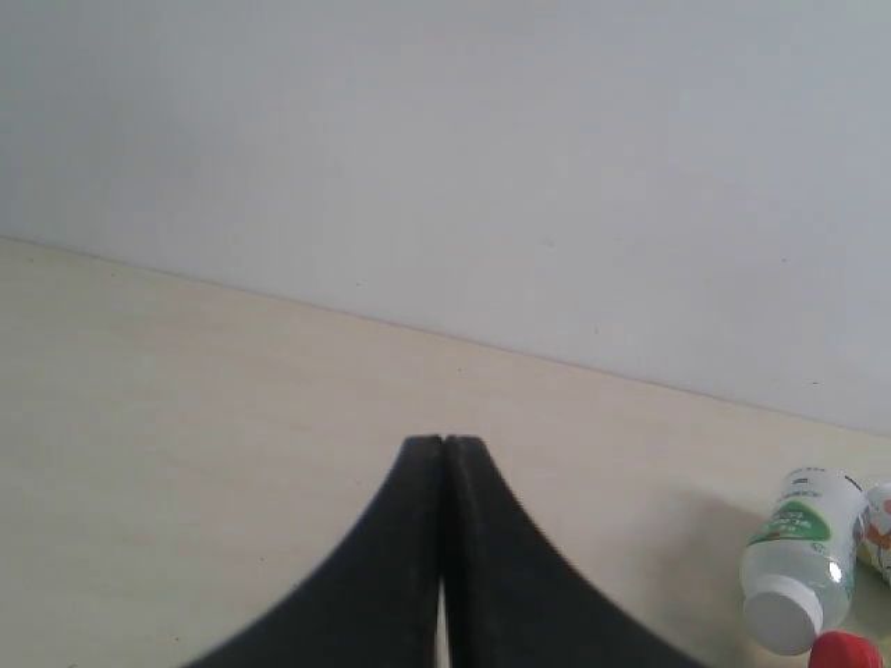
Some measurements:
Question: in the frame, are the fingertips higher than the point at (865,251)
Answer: No.

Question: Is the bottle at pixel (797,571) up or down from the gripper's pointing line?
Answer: You'd move down.

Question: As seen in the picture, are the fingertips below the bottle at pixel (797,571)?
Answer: No.

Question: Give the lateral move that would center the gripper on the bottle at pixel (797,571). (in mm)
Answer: Estimate: 208mm to the right.

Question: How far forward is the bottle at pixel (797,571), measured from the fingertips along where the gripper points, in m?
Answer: Around 0.229m to go.

